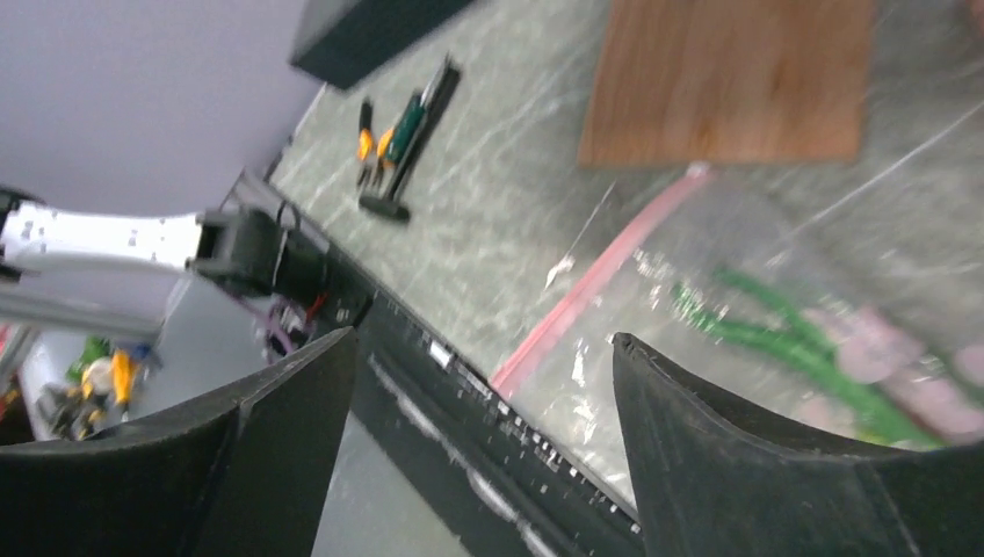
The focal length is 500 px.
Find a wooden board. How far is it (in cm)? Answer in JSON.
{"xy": [732, 76], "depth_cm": 42.4}
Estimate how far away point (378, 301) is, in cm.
56.9
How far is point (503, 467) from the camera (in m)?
0.438
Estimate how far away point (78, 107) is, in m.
0.623
